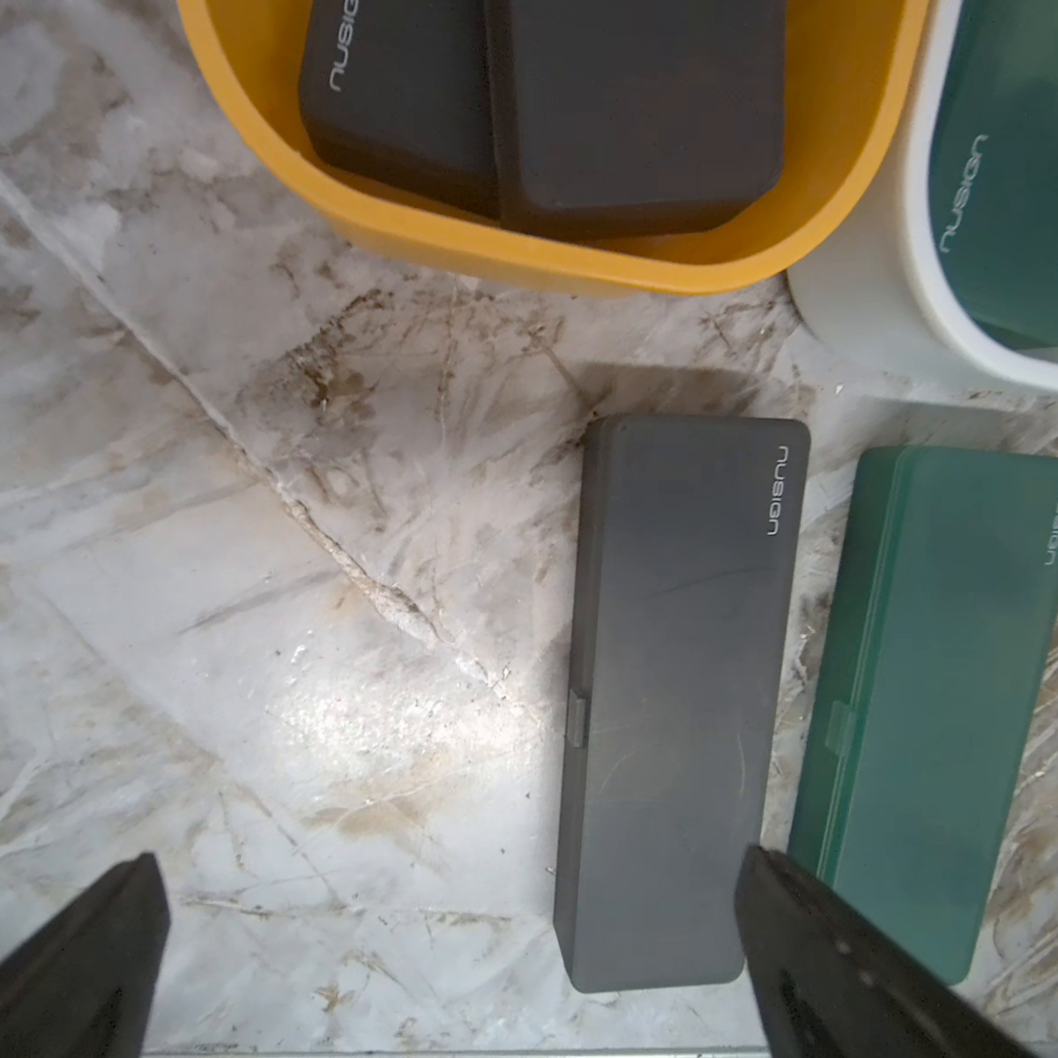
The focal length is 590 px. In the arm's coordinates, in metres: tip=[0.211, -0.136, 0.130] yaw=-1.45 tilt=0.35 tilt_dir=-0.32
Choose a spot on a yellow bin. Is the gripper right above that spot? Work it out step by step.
Yellow bin: at (852, 41)
Spot straight below the gripper: (401, 646)
Gap right in the image ≈ 0.109 m
Gap up in the image ≈ 0.156 m
Image right, in the arm's axes = (cos(yaw), sin(yaw)) = (cos(-1.45), sin(-1.45)) = (0.121, -0.993)
Image up, in the arm's axes = (-sin(yaw), cos(yaw)) = (0.993, 0.121)
Move = gap right × image right + gap up × image up = 0.109 × (0.121, -0.993) + 0.156 × (0.993, 0.121) = (0.168, -0.089) m
New position = tip + move = (0.211, -0.136) + (0.168, -0.089) = (0.379, -0.225) m
Distance to move = √(0.168² + (-0.089)²) = 0.190 m
Lined up (within 0.02 m)? 0.190 ≥ 0.02, so no
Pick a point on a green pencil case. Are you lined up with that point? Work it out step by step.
Green pencil case: at (964, 523)
Spot straight below the gripper: (401, 646)
Gap right in the image ≈ 0.190 m
Gap up in the image ≈ 0.040 m
Image right, in the arm's axes = (cos(yaw), sin(yaw)) = (cos(-1.45), sin(-1.45)) = (0.121, -0.993)
Image up, in the arm's axes = (-sin(yaw), cos(yaw)) = (0.993, 0.121)
Move = gap right × image right + gap up × image up = 0.190 × (0.121, -0.993) + 0.040 × (0.993, 0.121) = (0.063, -0.184) m
New position = tip + move = (0.211, -0.136) + (0.063, -0.184) = (0.274, -0.320) m
Distance to move = √(0.063² + (-0.184)²) = 0.194 m
Lined up (within 0.02 m)? 0.194 ≥ 0.02, so no
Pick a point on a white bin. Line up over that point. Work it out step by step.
White bin: at (916, 332)
Spot straight below the gripper: (401, 646)
Gap right in the image ≈ 0.133 m
Gap up in the image ≈ 0.093 m
Image right, in the arm's axes = (cos(yaw), sin(yaw)) = (cos(-1.45), sin(-1.45)) = (0.121, -0.993)
Image up, in the arm's axes = (-sin(yaw), cos(yaw)) = (0.993, 0.121)
Move = gap right × image right + gap up × image up = 0.133 × (0.121, -0.993) + 0.093 × (0.993, 0.121) = (0.108, -0.121) m
New position = tip + move = (0.211, -0.136) + (0.108, -0.121) = (0.319, -0.257) m
Distance to move = √(0.108² + (-0.121)²) = 0.162 m
Already lined up (within 0.02 m)? 0.162 ≥ 0.02, so no
